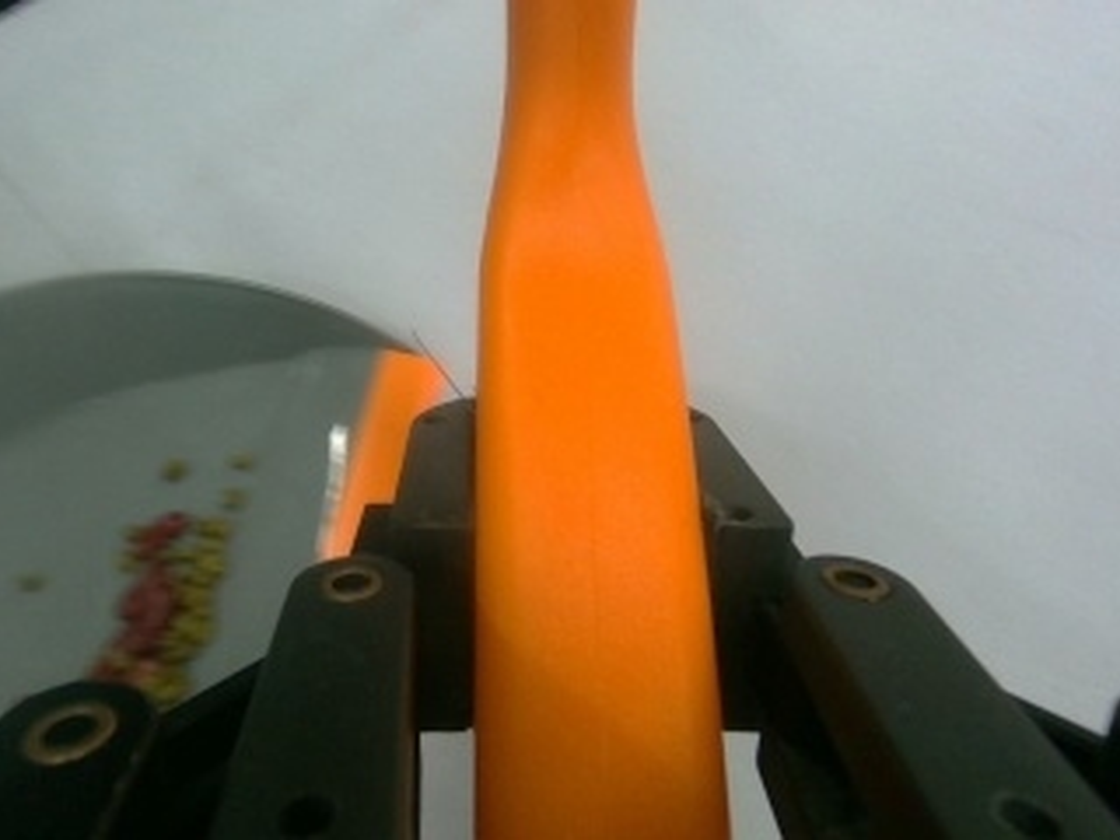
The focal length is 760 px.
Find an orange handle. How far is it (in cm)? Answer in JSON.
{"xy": [596, 659], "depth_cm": 7.1}
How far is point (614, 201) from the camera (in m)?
0.093
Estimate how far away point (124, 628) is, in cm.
18.1
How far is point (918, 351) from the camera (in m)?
0.189
